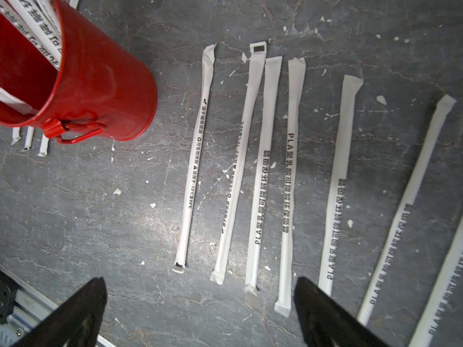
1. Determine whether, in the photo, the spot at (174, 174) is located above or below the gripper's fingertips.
Above.
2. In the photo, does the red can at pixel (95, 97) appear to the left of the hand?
Yes.
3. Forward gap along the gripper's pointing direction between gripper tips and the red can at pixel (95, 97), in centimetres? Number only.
9.2
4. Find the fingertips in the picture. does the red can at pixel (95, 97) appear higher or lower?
Higher.
